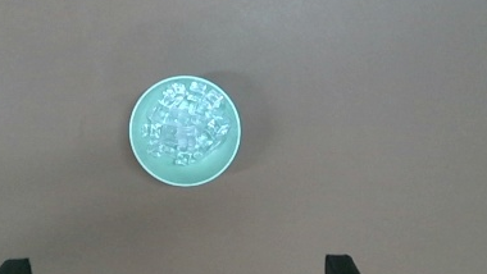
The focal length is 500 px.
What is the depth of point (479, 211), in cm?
65.0
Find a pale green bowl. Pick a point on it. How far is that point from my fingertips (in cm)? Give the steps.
Where the fingertips would meet: pixel (179, 265), depth ~ 16.4 cm
Pale green bowl: pixel (215, 163), depth ~ 62.4 cm
Forward = object depth - fingertip depth = 62.4 - 16.4 = 46.0 cm
Right of the fingertips ~ 1.6 cm
Down from the fingertips ~ 3.8 cm
Distance = sqrt(forward**2 + right**2 + down**2) = sqrt(46.0**2 + 1.6**2 + 3.8**2) = 46.2 cm
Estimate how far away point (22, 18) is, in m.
0.652
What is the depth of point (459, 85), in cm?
64.1
